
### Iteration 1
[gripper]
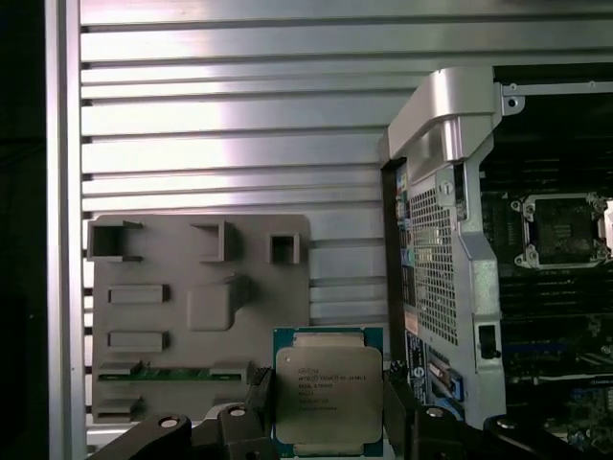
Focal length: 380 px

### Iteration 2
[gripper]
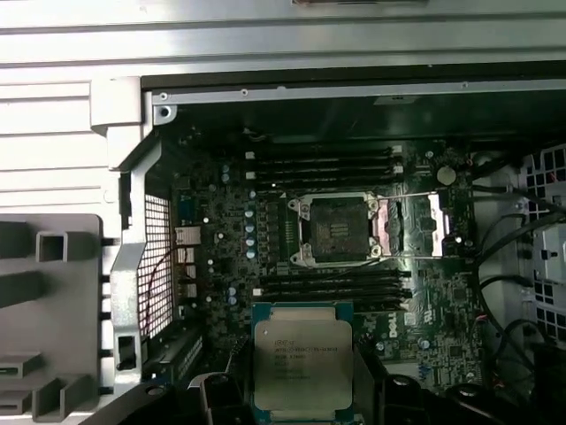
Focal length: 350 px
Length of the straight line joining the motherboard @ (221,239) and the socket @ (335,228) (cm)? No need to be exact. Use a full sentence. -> The motherboard @ (221,239) and the socket @ (335,228) are 12 cm apart.
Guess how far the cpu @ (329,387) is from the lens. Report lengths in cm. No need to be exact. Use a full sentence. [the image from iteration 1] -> The z-distance from the camera to the cpu @ (329,387) is 15 cm.
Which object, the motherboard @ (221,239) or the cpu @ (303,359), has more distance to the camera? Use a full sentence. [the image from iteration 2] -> Of the motherboard @ (221,239) and the cpu @ (303,359), the one sitting further away is the motherboard.
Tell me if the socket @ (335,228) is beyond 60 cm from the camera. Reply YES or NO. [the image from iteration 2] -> NO
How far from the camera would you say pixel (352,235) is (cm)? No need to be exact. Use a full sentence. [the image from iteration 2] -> The camera is separated from pixel (352,235) by 36 cm.
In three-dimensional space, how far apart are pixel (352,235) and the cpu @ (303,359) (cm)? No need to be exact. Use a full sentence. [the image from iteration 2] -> The 3D distance between pixel (352,235) and the cpu @ (303,359) comes to 22 cm.
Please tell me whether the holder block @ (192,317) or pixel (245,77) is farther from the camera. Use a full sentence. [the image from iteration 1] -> As for the holder block @ (192,317) and pixel (245,77), the farther away is pixel (245,77).
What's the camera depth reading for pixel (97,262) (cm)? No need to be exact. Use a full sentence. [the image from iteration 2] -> Pixel (97,262) is at a depth of 37 cm.
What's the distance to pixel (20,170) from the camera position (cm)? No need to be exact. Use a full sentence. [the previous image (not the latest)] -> The photo places pixel (20,170) at a depth of 123 cm.
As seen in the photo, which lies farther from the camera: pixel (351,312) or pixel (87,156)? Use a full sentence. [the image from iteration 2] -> Between pixel (351,312) and pixel (87,156), the one lying at greater depth is pixel (87,156).
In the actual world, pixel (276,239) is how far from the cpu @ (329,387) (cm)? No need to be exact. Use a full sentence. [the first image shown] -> A straight line from pixel (276,239) to the cpu @ (329,387) would be 22 cm long.
